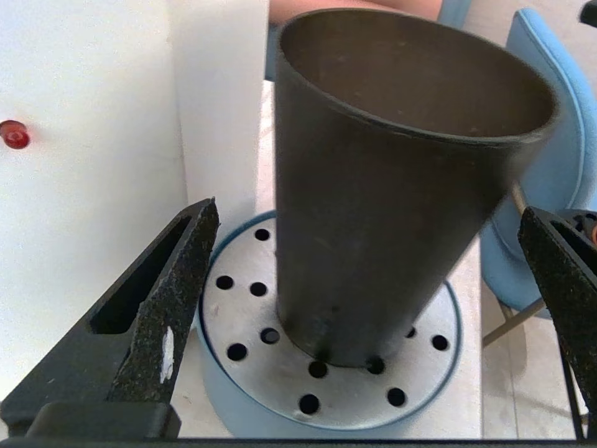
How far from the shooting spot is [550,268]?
10.1 cm

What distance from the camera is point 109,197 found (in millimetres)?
125

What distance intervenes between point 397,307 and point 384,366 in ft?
0.16

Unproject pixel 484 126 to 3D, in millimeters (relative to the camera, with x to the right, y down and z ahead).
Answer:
(60, -32, 127)

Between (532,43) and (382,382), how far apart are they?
72.2cm

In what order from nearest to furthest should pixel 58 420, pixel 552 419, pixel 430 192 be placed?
pixel 58 420
pixel 430 192
pixel 552 419

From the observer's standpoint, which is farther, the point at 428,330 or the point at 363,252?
the point at 428,330

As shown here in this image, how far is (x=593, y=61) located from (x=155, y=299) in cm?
135.2

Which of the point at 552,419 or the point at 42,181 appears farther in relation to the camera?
the point at 552,419

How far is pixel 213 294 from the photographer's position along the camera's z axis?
0.18 meters

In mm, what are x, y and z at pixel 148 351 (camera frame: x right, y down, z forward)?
(-30, 25, 83)

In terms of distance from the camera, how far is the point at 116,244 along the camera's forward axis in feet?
0.45

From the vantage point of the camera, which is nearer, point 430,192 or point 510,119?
point 430,192

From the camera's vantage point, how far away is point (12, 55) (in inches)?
3.58

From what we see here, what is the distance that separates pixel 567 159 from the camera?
1.833 ft

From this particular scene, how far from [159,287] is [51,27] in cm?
6.1

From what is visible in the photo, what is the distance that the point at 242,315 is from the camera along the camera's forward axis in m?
0.17

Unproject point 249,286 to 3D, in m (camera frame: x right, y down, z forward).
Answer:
(-0.022, 0.028, 0.185)

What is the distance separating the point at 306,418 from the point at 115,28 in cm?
13.5

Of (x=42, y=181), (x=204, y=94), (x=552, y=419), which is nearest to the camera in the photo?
(x=42, y=181)

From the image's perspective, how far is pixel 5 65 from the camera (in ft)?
0.30

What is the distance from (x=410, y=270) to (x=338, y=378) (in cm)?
6.8

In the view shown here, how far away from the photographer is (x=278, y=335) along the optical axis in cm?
17.1
